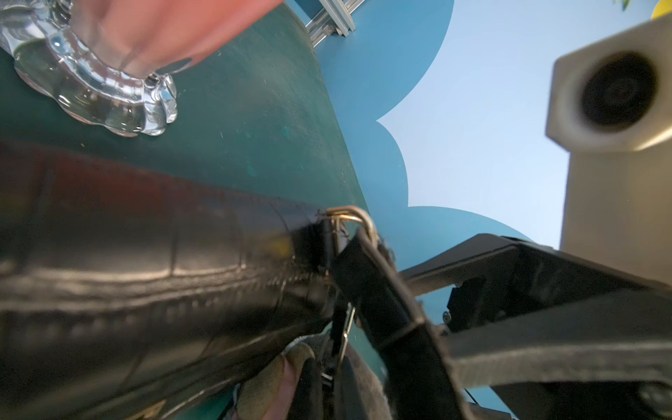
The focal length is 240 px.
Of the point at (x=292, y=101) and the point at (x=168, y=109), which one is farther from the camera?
point at (x=292, y=101)

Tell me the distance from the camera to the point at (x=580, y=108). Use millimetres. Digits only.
79

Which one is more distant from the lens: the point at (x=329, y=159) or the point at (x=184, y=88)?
point at (x=329, y=159)

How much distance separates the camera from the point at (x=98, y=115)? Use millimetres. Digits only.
144

